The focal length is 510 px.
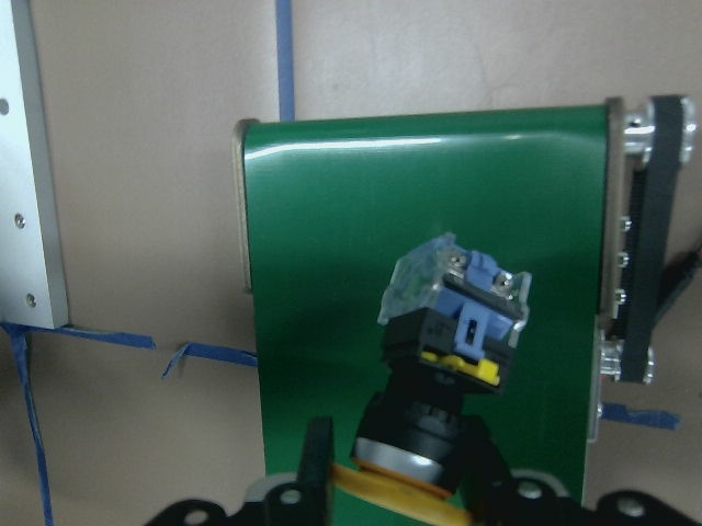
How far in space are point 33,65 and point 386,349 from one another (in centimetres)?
33.8

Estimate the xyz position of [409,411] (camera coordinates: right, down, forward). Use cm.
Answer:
(1.5, 3.9, 13.6)

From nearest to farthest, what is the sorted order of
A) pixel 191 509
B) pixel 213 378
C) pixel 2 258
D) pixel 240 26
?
pixel 191 509 → pixel 240 26 → pixel 213 378 → pixel 2 258

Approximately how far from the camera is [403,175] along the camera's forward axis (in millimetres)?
210

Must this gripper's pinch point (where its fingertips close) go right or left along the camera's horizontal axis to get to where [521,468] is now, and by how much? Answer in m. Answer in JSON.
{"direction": "right", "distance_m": 0.060}

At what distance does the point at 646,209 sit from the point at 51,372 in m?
0.425

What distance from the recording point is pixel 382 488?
13.1 cm

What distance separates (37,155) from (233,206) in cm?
15.2

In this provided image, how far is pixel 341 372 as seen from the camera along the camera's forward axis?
237mm

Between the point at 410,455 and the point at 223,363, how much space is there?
24.2cm

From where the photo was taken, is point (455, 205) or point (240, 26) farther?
point (240, 26)

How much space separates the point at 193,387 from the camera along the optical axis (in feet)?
1.183

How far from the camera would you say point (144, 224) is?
1.135 ft

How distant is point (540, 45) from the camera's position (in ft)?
0.808

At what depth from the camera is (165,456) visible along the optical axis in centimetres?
38.3

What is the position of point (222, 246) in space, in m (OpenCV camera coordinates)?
(-0.085, -0.012, 0.329)

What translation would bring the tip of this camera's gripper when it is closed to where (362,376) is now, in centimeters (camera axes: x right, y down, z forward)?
(-0.9, -0.6, 7.4)

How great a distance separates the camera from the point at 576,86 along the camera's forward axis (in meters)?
0.245

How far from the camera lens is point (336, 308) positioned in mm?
231

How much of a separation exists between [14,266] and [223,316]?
17.0 cm

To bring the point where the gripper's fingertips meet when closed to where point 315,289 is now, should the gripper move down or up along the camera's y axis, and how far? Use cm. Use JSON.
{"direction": "up", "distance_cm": 4.6}

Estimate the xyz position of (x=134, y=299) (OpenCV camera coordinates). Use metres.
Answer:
(-0.156, 0.025, 0.362)

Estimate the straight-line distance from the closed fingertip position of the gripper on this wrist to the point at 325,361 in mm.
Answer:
83

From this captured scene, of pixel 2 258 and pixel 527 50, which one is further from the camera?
pixel 2 258

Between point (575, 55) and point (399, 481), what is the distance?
0.700 feet

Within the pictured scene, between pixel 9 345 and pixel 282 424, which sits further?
pixel 9 345

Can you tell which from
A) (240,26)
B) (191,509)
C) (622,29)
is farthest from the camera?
(240,26)
